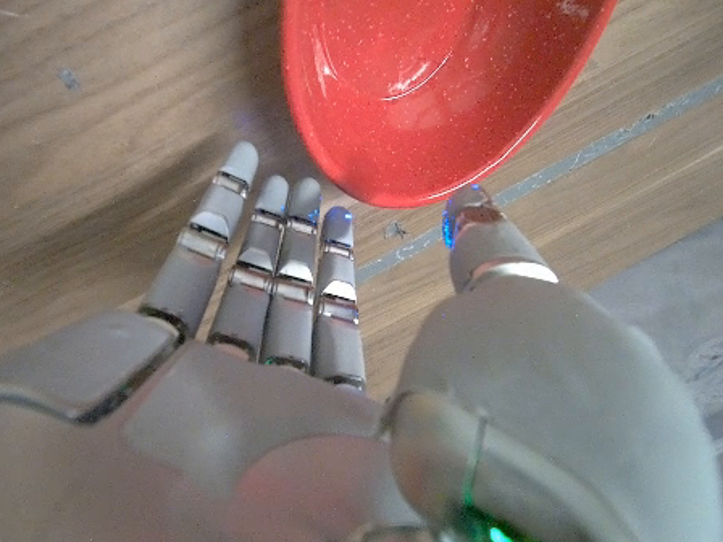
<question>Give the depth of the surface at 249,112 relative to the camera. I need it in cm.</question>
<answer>18.6</answer>
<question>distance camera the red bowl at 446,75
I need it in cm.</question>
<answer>21.7</answer>
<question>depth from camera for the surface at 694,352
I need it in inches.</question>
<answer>19.3</answer>
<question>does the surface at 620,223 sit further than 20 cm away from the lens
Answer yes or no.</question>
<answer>Yes.</answer>
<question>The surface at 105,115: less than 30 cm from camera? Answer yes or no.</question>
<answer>Yes.</answer>
